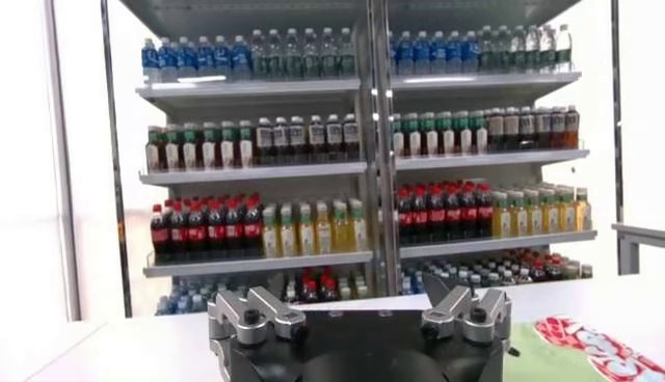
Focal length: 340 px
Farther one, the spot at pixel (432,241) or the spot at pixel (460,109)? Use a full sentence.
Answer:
Measured from the camera, the farther of the spot at pixel (432,241) and the spot at pixel (460,109) is the spot at pixel (460,109).
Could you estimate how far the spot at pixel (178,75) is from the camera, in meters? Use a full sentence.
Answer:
The photo places the spot at pixel (178,75) at a depth of 1.36 m.
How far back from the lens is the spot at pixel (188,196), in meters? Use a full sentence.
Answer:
Measured from the camera, the spot at pixel (188,196) is 1.62 m away.
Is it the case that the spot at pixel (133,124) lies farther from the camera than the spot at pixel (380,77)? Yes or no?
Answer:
yes
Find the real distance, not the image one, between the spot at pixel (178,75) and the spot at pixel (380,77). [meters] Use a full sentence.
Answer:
The estimated distance from the spot at pixel (380,77) to the spot at pixel (178,75) is 0.80 m.
